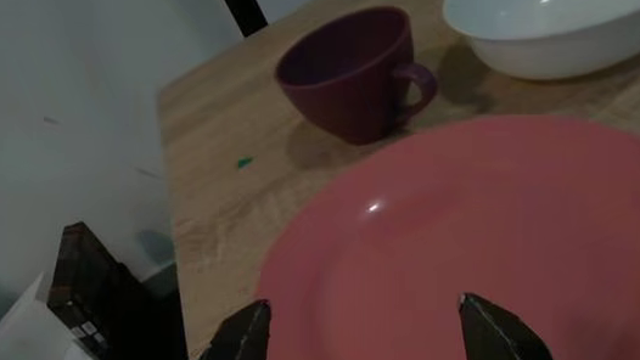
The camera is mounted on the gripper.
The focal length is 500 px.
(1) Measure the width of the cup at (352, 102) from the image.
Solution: roughly 8.2 centimeters
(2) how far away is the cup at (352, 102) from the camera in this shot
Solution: Roughly 31.3 centimeters from the viewpoint.
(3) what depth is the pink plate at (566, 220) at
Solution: Maybe 23.6 centimeters.
